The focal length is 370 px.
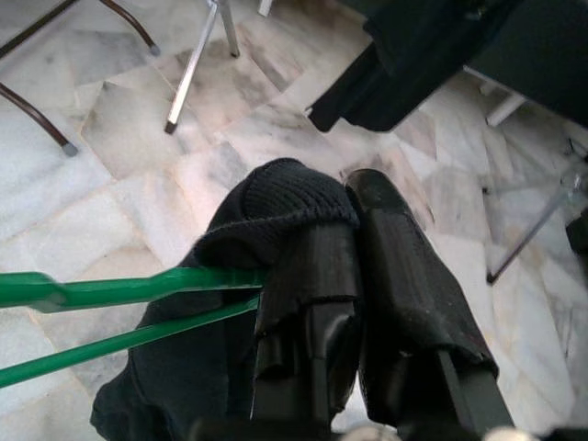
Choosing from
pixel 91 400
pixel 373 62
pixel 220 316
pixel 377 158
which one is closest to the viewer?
pixel 220 316

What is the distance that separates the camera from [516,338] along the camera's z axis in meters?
1.037

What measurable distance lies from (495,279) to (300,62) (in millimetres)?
971

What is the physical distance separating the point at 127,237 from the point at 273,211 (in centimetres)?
81.0

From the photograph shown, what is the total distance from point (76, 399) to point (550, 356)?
3.854 ft

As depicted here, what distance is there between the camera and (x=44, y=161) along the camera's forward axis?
2.672 feet

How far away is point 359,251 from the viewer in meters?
0.065

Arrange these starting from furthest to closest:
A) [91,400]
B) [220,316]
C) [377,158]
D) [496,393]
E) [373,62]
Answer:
[377,158] → [373,62] → [91,400] → [220,316] → [496,393]

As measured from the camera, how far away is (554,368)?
1025 millimetres

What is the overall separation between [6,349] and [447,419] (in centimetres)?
82.2

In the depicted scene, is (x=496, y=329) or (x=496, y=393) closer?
(x=496, y=393)

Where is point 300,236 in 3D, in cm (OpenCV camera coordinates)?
(0.1, 0.4, 6.4)

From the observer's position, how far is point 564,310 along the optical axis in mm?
1177

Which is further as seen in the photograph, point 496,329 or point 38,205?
point 496,329

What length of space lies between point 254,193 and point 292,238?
0.87 inches

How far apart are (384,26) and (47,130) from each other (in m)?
0.736

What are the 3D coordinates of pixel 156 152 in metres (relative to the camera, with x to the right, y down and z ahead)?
(-0.352, -0.157, 0.923)

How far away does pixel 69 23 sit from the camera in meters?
1.024

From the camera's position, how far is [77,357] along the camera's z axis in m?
0.101

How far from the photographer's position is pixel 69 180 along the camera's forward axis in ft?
2.670

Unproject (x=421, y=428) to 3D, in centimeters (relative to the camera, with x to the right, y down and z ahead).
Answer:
(2.2, 3.8, 6.5)

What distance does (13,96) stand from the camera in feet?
2.493

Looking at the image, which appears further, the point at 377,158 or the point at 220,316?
the point at 377,158
